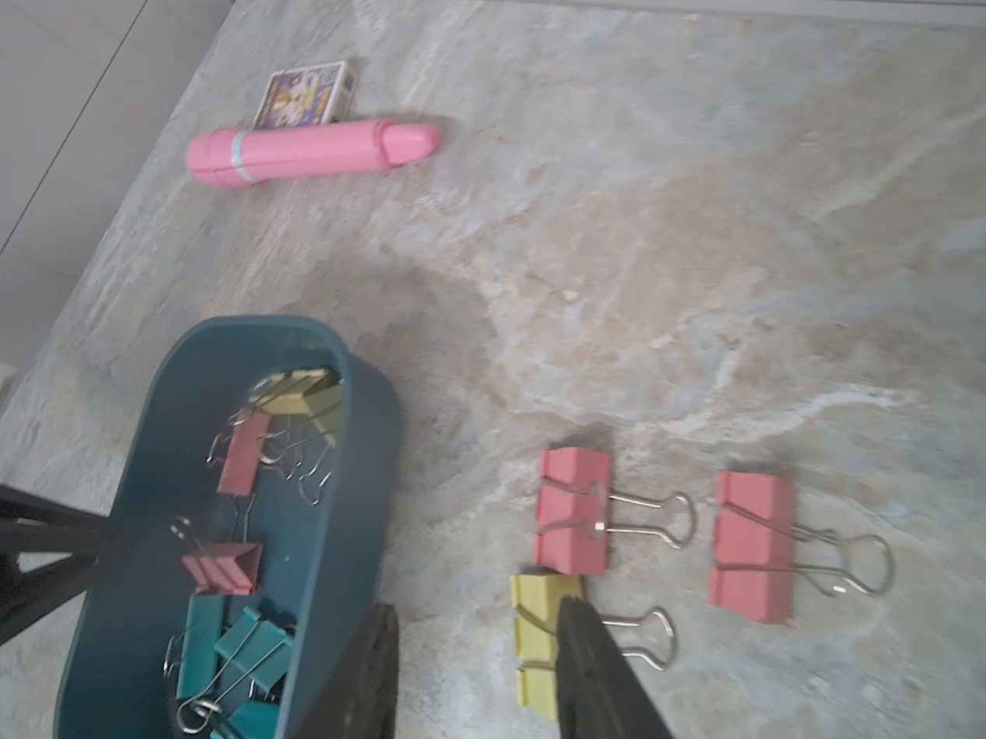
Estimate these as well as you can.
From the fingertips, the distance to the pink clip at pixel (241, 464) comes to 290 millimetres.
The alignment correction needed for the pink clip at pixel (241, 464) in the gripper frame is 154 millimetres left and 139 millimetres down.
